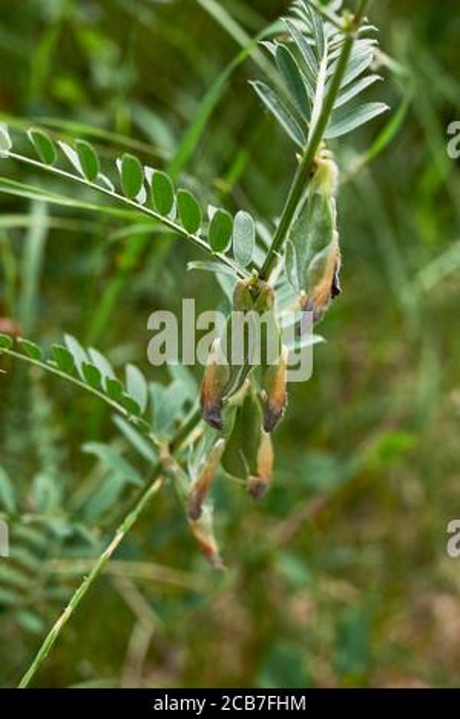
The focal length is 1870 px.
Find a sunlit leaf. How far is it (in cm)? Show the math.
Position in the image: (353, 118)
Edge pixels: (325, 132), (387, 105)
Span in the image = sqrt((387 - 325)**2 + (132 - 105)**2) = 68 px
Physical span ~ 1.3 cm
Depth = focal length * physical span / span in the image = 1870 * 1.3 / 68 = 35.8 cm
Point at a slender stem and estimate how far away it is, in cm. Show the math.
Position in the image: (108, 551)
Edge pixels: (22, 686), (197, 410)
Span in the image = sqrt((197 - 22)**2 + (686 - 410)**2) = 327 px
Physical span ~ 6.7 cm
Depth = focal length * physical span / span in the image = 1870 * 6.7 / 327 = 38.3 cm
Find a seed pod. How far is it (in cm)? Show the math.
Position in the image: (316, 242)
Edge pixels: (313, 321), (322, 155)
Span in the image = sqrt((322 - 313)**2 + (321 - 155)**2) = 166 px
Physical span ~ 3.0 cm
Depth = focal length * physical span / span in the image = 1870 * 3.0 / 166 = 33.8 cm
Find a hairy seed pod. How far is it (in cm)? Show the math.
Position in the image: (250, 446)
Edge pixels: (247, 385), (252, 495)
Span in the image = sqrt((252 - 247)**2 + (495 - 385)**2) = 110 px
Physical span ~ 2.2 cm
Depth = focal length * physical span / span in the image = 1870 * 2.2 / 110 = 37.4 cm
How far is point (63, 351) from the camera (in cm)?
38.7
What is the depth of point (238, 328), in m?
0.352
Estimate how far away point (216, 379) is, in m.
0.353
